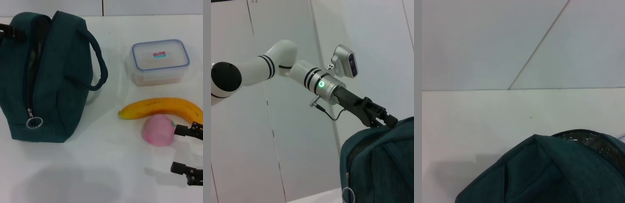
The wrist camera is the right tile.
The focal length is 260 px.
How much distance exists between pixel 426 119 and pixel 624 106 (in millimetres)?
520

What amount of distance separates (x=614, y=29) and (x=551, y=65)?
131 millimetres

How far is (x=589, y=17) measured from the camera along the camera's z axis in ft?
1.38

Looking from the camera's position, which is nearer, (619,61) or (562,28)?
(562,28)

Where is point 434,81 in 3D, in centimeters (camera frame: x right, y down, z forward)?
(-13.6, -3.1, 39.7)

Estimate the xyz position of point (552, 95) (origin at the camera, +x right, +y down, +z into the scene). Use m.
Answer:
(0.062, -0.012, 0.559)

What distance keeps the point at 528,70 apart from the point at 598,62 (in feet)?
0.57

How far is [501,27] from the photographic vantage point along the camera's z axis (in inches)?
14.24

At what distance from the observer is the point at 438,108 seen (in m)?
0.39

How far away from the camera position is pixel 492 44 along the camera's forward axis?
0.38m

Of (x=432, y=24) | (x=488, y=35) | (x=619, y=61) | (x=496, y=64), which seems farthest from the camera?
(x=619, y=61)

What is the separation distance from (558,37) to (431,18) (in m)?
0.21

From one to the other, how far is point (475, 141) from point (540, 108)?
0.559 ft

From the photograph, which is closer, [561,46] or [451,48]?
[451,48]

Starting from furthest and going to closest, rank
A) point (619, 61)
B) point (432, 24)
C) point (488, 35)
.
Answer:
point (619, 61), point (488, 35), point (432, 24)

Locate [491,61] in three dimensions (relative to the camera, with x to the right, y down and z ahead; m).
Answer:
(-0.050, -0.064, 0.413)

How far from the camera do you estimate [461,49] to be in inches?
14.35

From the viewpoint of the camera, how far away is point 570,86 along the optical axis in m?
0.60

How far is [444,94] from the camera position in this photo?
418 mm

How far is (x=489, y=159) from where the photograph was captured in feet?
1.24

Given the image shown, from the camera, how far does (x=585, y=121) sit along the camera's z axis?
0.56m

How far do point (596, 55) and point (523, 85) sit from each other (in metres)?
0.16

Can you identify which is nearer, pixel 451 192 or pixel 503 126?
pixel 451 192
